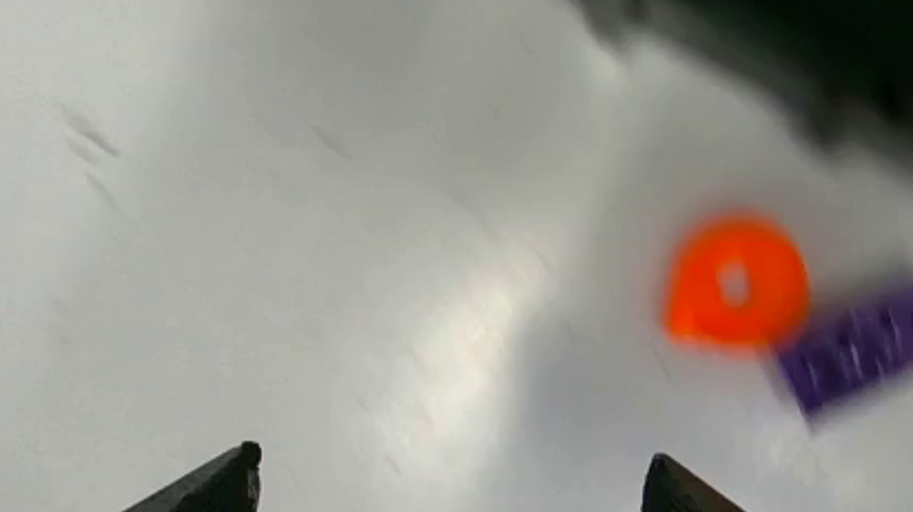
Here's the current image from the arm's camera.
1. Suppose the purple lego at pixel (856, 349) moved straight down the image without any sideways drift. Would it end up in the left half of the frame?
no
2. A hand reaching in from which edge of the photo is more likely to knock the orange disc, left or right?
right
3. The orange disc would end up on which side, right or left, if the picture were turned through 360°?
right
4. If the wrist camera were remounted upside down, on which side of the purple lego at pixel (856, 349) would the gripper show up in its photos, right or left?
right
